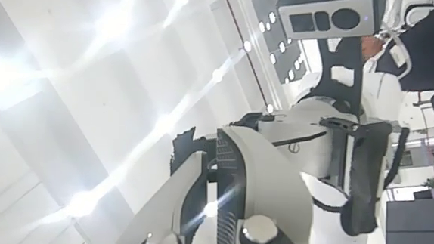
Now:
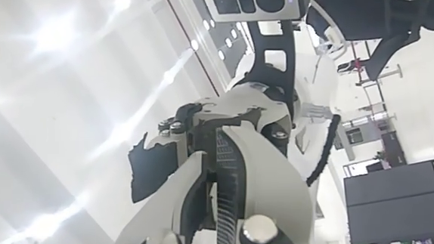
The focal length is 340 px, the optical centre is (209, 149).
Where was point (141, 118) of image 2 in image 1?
[184, 112]
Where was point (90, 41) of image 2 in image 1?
[147, 32]
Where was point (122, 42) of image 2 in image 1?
[177, 36]
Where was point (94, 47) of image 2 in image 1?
[150, 39]
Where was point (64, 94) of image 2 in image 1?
[116, 81]
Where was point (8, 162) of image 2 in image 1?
[58, 138]
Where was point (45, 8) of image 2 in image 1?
out of view
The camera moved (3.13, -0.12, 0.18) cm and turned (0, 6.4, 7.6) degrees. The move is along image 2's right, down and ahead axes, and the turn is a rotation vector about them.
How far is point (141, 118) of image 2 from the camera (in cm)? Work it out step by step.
In image 1: (184, 112)
Lens distortion: small
With the camera's turn undone = (184, 112) rotated by (0, -6.4, -7.6) degrees = (141, 118)
Parallax in x = 141 - 141 = 0 px, too small to triangulate
Depth: about 619.1 cm
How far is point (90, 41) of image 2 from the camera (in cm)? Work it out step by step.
In image 1: (147, 32)
Lens distortion: small
With the camera's turn undone = (147, 32) rotated by (0, -6.4, -7.6) degrees = (91, 41)
Parallax in x = 91 - 90 = 1 px, too small to triangulate
Depth: about 557.0 cm
